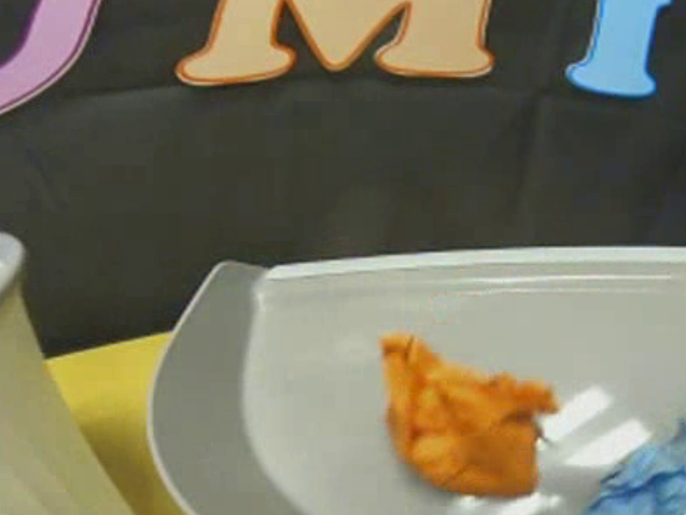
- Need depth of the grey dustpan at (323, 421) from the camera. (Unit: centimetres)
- approx. 17.2 centimetres
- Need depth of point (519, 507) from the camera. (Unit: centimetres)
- approx. 13.6 centimetres
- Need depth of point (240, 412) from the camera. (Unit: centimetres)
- approx. 17.9 centimetres
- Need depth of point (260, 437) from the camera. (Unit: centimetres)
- approx. 17.4 centimetres
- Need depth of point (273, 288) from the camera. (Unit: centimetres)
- approx. 21.1 centimetres
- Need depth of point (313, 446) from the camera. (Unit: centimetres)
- approx. 16.7 centimetres
